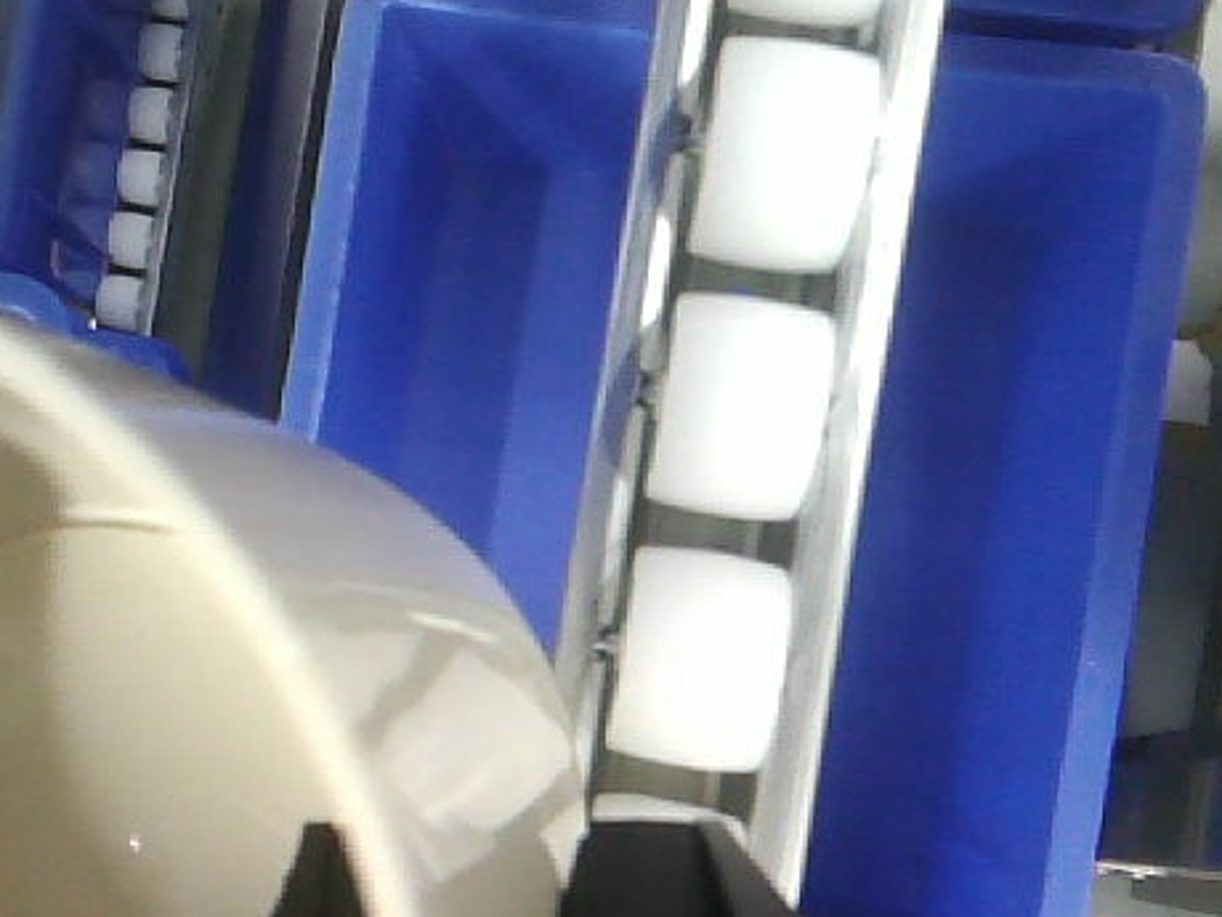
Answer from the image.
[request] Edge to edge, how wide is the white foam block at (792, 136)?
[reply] Around 0.023 meters.
